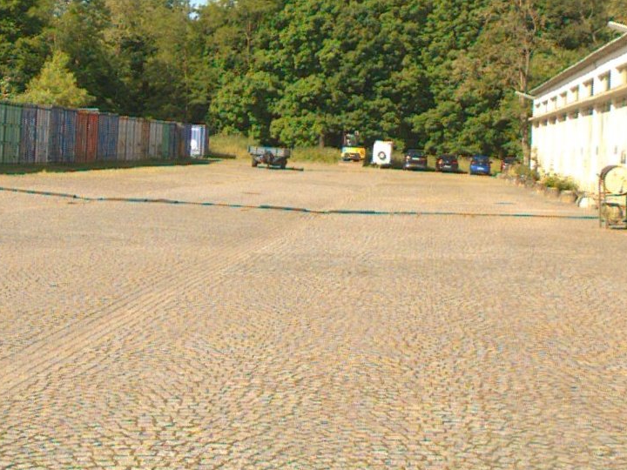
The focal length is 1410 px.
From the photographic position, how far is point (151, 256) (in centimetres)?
1920

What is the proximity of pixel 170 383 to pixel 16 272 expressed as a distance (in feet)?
22.3

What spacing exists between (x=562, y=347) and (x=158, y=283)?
564cm

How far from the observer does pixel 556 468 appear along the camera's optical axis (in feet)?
23.9

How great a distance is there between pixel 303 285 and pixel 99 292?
101 inches

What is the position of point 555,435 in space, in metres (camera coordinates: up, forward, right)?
(-1.05, 8.06, 1.33)

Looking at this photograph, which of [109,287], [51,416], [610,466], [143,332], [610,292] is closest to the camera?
[610,466]

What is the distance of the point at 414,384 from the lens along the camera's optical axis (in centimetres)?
958

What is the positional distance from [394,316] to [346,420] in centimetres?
515

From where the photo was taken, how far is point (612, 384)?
32.5 feet

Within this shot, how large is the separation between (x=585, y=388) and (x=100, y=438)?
12.1ft

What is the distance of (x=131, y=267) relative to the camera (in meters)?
17.4

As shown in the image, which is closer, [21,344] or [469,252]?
[21,344]

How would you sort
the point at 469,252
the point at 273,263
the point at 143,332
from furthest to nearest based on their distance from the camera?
the point at 469,252
the point at 273,263
the point at 143,332

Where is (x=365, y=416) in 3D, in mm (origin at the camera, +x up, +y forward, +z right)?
(-1015, 8438, 298)

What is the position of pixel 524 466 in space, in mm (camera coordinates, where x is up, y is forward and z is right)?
(-1094, 7228, 1038)

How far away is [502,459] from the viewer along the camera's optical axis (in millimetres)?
7377

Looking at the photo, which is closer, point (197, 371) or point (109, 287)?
point (197, 371)

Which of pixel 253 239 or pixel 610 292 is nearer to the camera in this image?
pixel 610 292

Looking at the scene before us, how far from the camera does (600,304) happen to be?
49.6ft

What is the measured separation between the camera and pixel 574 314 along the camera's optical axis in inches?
551

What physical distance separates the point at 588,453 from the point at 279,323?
211 inches

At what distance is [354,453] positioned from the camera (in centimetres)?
738
